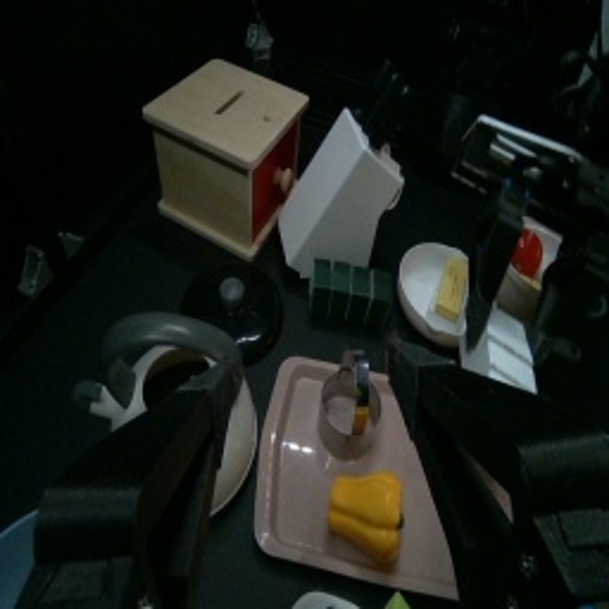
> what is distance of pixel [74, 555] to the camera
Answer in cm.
About 5.5 cm
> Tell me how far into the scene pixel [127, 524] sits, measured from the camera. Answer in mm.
About 55 mm
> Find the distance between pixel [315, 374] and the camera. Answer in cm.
About 40.0 cm
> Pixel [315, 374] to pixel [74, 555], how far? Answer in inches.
About 13.7 in
